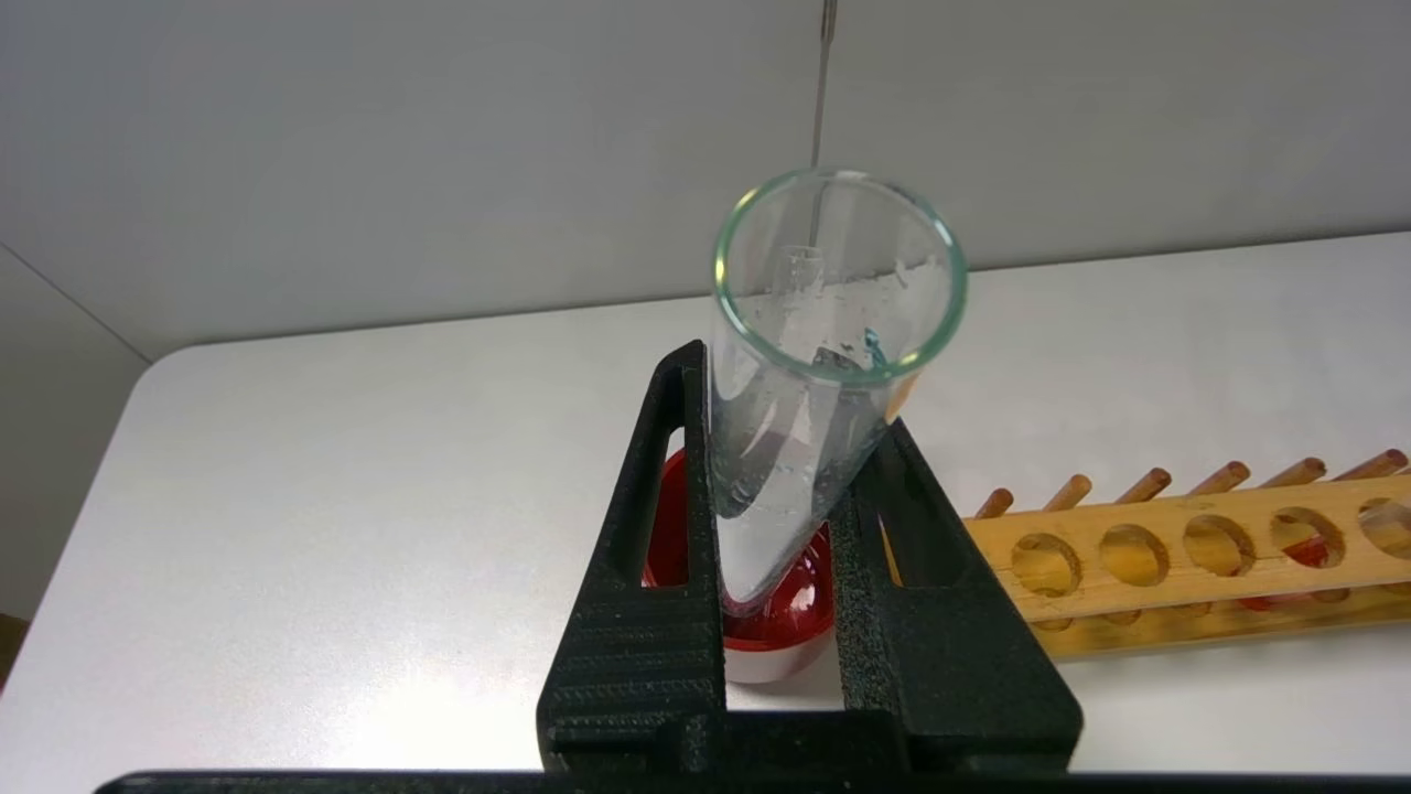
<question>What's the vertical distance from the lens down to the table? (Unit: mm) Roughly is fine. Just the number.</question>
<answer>331</answer>
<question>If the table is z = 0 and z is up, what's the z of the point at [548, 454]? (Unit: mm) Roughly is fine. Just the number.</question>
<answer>0</answer>
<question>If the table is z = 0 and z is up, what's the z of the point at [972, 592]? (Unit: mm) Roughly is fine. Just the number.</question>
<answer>250</answer>
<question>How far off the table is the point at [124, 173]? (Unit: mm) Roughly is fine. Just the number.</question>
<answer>128</answer>
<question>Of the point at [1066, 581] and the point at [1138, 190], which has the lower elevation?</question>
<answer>point at [1138, 190]</answer>
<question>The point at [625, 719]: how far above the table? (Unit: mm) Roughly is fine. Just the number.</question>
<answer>257</answer>
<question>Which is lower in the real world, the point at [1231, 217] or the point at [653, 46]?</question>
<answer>point at [1231, 217]</answer>
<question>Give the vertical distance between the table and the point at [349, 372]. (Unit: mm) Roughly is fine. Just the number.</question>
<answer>0</answer>
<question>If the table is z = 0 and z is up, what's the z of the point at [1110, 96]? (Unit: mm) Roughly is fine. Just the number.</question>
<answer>114</answer>
